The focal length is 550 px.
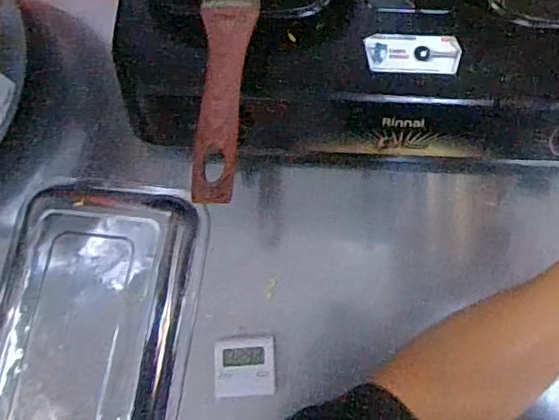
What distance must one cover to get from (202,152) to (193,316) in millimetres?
213

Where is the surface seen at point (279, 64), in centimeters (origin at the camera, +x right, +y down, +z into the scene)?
(0.2, -14.6, 53.4)

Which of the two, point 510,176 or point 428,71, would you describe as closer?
point 428,71

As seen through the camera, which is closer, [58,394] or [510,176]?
[58,394]

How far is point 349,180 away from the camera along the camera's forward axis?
61.2 cm

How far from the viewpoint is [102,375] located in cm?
54.4

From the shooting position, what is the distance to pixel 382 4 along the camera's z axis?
525mm

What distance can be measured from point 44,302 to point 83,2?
53.9 cm

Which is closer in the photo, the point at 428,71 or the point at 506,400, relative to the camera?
the point at 506,400

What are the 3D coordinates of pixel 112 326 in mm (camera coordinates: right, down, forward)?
(-152, 102, 554)

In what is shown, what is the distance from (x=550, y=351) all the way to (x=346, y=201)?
11.98 inches

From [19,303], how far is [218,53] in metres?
0.319

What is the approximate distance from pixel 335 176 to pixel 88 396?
31.1 cm

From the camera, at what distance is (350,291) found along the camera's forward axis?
626mm

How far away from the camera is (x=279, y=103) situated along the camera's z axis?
21.74 inches

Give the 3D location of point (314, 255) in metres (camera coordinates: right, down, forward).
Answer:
(0.041, 0.046, 0.617)

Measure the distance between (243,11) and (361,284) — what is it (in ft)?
1.073

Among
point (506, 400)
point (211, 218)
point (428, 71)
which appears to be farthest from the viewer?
point (211, 218)

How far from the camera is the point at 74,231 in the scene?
0.579 meters

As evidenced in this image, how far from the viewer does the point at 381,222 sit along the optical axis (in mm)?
624

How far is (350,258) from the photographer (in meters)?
0.624

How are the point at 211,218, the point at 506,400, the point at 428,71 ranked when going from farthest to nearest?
the point at 211,218, the point at 428,71, the point at 506,400

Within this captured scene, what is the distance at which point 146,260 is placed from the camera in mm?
569
